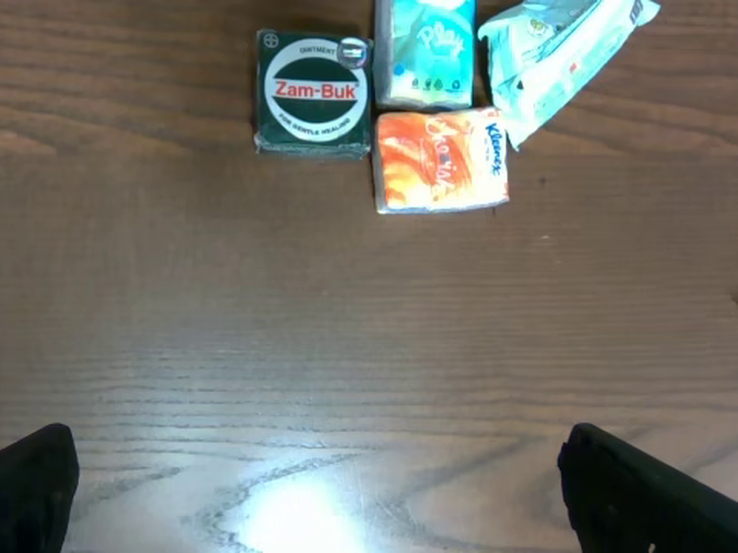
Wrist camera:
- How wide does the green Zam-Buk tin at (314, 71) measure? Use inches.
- 2.4in
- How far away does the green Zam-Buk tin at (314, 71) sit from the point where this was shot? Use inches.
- 10.6in
